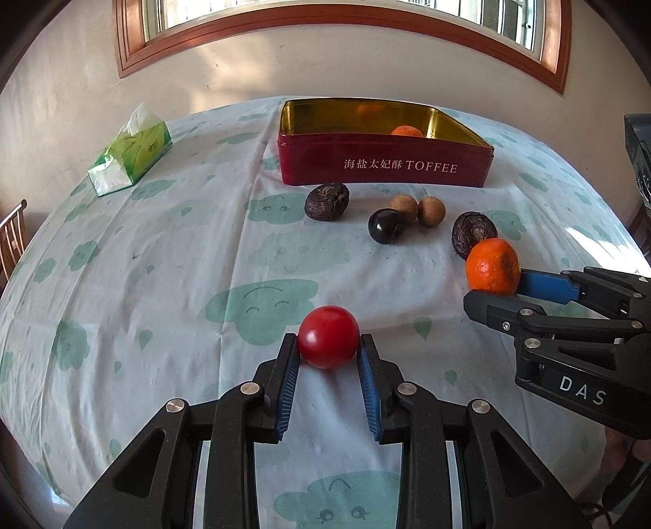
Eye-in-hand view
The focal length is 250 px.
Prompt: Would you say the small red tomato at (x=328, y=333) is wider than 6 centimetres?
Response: No

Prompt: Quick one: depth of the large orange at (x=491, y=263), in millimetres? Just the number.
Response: 125

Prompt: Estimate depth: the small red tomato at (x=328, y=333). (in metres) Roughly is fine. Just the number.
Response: 0.10

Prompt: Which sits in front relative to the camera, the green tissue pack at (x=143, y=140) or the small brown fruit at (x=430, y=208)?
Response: small brown fruit

